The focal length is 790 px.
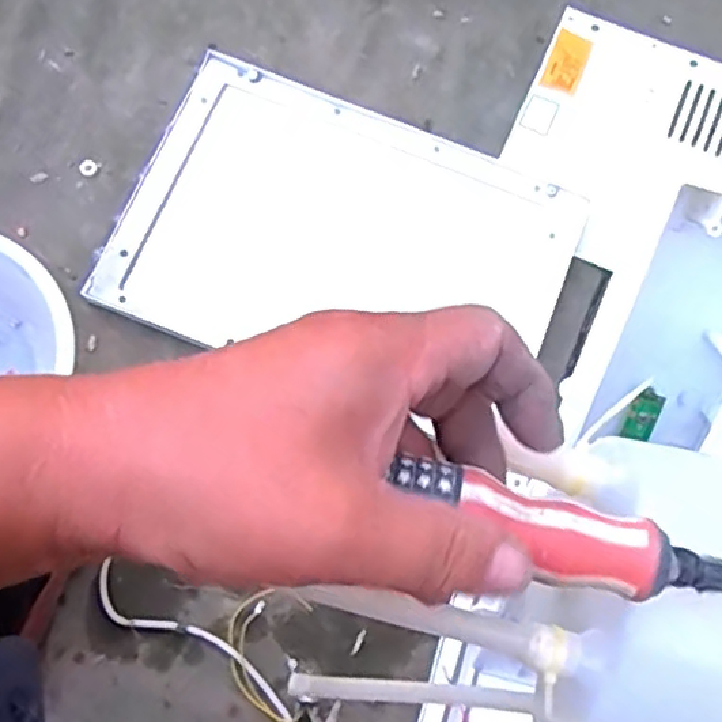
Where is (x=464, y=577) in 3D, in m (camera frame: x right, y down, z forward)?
(0.028, 0.058, 0.212)

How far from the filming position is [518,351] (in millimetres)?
239

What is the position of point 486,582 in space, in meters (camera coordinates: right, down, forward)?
(0.035, 0.061, 0.217)

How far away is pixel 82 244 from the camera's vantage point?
0.806 metres

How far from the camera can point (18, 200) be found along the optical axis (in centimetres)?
82.6

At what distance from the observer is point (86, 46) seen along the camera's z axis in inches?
33.99

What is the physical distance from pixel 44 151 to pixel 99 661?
0.512 m

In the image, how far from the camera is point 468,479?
237mm

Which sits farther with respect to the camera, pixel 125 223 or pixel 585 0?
pixel 585 0

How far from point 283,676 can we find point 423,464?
0.540 m

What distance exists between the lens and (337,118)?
0.819 metres

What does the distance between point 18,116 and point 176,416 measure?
76.5cm

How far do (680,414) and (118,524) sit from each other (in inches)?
13.23

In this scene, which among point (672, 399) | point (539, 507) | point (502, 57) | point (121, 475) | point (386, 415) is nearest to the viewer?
point (121, 475)

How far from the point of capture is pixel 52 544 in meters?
0.201

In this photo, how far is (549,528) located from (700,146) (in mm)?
735

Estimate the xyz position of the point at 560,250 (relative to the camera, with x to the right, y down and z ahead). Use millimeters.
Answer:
(202, -111, 794)

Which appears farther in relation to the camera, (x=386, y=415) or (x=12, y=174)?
(x=12, y=174)

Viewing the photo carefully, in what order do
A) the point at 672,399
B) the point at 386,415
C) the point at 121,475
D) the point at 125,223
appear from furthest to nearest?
the point at 125,223, the point at 672,399, the point at 386,415, the point at 121,475

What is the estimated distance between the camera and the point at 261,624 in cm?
71.4

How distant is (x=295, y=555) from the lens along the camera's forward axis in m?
0.193

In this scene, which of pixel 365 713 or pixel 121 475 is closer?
pixel 121 475

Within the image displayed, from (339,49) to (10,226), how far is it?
396mm
